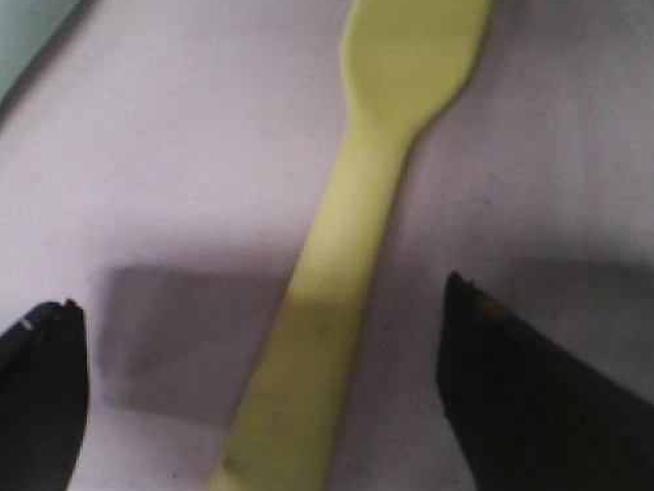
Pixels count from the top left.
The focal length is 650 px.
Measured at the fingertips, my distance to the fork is 3 inches.
